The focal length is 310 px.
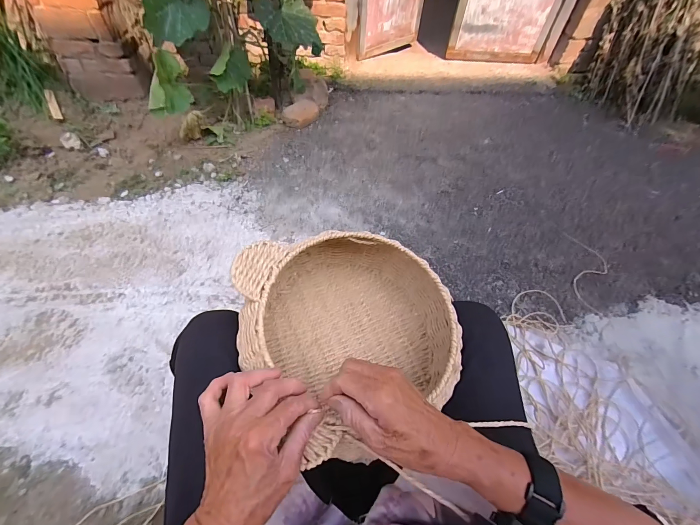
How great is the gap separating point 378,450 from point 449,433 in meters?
0.065

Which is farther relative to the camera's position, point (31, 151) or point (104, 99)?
point (104, 99)

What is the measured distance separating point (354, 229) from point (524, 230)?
0.730 m

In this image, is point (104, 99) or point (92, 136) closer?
point (92, 136)

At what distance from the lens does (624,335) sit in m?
1.060

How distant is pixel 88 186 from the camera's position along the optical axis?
4.363 feet

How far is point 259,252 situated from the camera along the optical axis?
0.408 m

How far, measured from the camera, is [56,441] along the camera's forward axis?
0.745 meters

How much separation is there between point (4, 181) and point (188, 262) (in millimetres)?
1025

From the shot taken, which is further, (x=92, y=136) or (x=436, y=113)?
(x=436, y=113)

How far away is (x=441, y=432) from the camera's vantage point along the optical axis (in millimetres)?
272

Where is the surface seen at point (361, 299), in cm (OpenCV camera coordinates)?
(2.0, 6.3, 53.6)

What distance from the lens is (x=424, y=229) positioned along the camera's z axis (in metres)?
1.268

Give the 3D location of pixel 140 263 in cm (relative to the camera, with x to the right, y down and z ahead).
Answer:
(-72.6, 0.4, 106.8)

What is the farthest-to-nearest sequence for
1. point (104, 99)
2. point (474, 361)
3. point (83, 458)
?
point (104, 99) > point (83, 458) > point (474, 361)

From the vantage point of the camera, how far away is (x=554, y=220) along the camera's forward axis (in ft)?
4.512

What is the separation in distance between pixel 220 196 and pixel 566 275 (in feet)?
4.721

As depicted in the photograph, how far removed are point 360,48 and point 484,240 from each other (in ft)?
5.680

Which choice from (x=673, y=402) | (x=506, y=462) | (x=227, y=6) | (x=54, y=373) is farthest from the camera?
(x=227, y=6)

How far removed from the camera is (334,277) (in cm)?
54.9

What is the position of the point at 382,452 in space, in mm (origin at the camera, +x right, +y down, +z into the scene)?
(28, 165, 268)

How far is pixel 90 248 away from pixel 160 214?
0.256 meters

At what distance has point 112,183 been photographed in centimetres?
134.8
